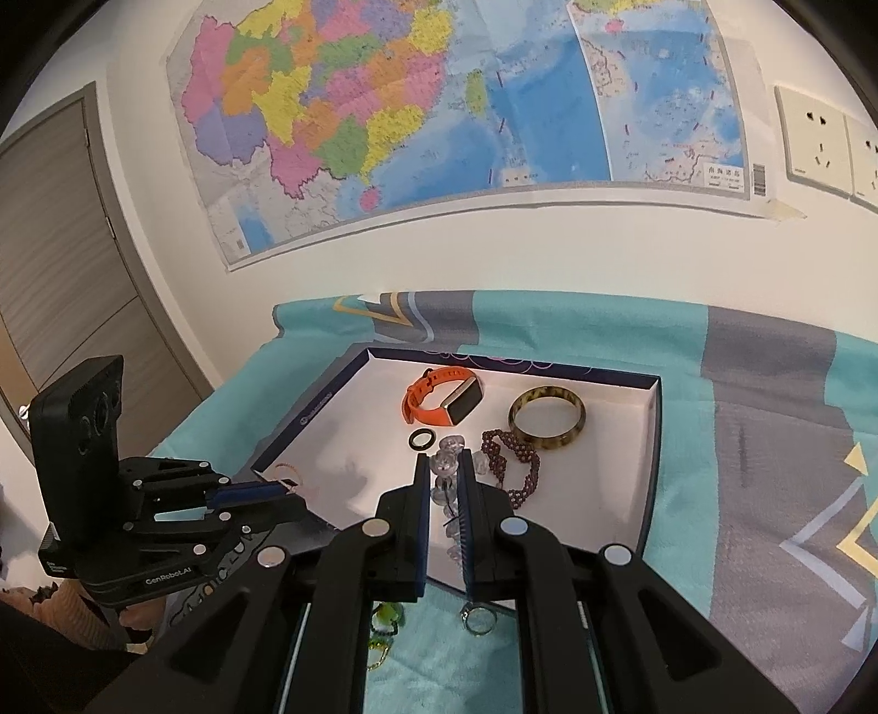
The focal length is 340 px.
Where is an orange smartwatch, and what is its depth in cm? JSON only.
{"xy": [465, 397], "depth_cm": 27.8}
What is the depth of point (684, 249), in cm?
22.9
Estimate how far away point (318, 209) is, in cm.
41.3
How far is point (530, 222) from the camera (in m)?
0.297
